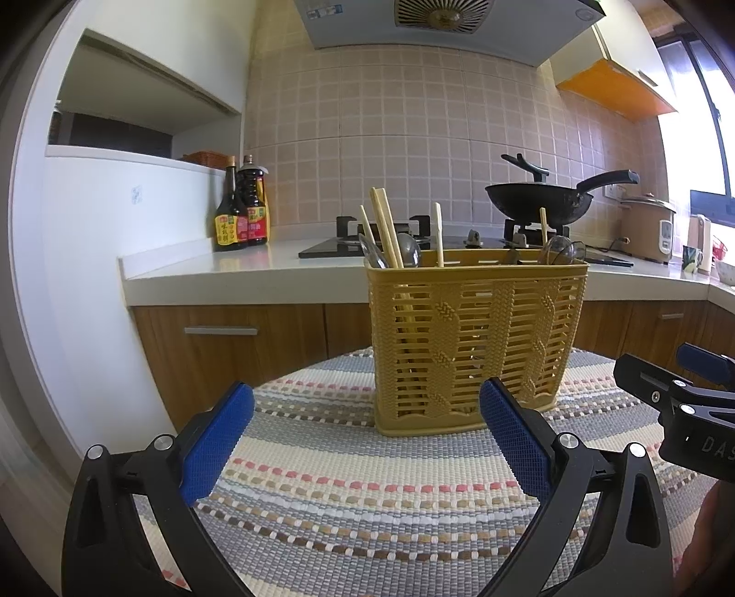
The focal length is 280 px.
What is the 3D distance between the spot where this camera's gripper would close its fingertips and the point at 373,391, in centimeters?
16.8

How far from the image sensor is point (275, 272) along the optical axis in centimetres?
36.7

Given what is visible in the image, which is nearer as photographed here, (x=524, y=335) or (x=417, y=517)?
(x=417, y=517)

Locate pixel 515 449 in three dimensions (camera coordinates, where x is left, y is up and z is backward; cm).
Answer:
(-4.7, -4.6, -7.2)

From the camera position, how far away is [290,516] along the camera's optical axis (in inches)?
5.81

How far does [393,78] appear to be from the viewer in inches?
29.67

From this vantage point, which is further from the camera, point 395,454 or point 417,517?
point 395,454

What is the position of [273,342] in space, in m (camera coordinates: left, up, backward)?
(0.142, -0.058, -0.411)

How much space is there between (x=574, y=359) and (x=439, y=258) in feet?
0.80

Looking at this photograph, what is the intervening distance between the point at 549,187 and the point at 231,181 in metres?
0.81

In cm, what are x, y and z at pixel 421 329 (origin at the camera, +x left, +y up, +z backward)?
(-3.7, -1.7, -19.1)

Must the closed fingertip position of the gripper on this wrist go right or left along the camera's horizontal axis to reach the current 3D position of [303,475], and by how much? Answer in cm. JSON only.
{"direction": "left", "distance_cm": 4.9}

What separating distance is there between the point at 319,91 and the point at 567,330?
1027mm

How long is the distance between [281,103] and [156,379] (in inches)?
37.45

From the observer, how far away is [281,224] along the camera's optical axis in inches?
36.57

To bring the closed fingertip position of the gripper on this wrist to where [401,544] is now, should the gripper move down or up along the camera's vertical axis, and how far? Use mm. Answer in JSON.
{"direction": "down", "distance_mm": 113}

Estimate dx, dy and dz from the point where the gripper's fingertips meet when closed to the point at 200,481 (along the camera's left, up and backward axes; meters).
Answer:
(0.048, -0.017, 0.071)

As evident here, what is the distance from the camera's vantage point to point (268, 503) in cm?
15.7

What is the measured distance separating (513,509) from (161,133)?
1337mm

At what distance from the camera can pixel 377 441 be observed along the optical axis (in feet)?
0.72

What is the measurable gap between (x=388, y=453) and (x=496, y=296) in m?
0.15

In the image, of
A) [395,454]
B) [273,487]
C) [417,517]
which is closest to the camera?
[417,517]

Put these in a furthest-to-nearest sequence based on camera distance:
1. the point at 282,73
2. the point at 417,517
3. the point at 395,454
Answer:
the point at 282,73 > the point at 395,454 > the point at 417,517

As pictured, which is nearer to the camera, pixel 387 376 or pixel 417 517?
pixel 417 517

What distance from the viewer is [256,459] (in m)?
0.20

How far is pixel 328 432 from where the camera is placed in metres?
0.23

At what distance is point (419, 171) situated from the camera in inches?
33.85
